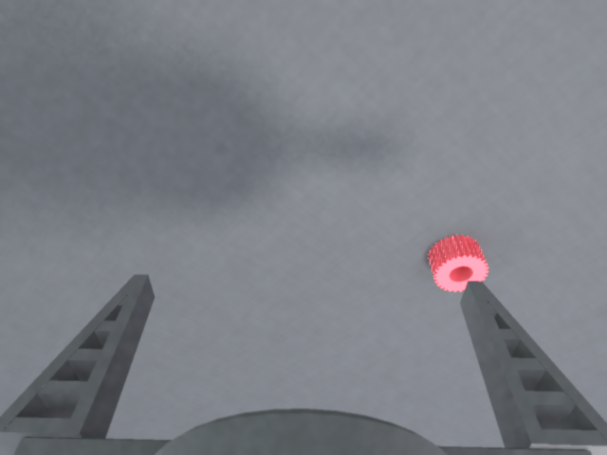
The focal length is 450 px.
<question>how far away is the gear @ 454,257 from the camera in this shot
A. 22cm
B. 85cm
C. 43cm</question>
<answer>A</answer>
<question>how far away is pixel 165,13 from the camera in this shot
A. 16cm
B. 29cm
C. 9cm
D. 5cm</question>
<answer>A</answer>
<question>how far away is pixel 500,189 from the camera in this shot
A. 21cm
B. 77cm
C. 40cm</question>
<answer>A</answer>
